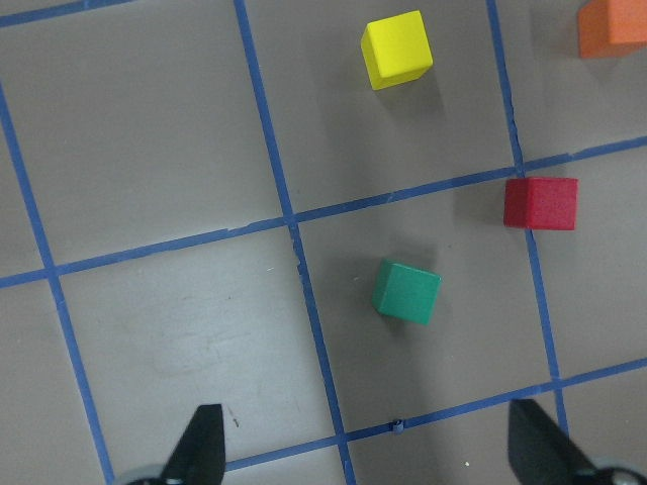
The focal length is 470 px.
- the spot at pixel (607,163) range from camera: 48.9 centimetres
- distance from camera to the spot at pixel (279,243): 46.8 centimetres
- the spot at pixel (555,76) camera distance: 47.6 centimetres
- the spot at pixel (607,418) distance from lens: 51.5 centimetres
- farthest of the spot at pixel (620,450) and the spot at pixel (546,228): the spot at pixel (620,450)
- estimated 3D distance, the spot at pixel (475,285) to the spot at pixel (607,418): 21.6 centimetres
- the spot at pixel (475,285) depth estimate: 48.9 centimetres
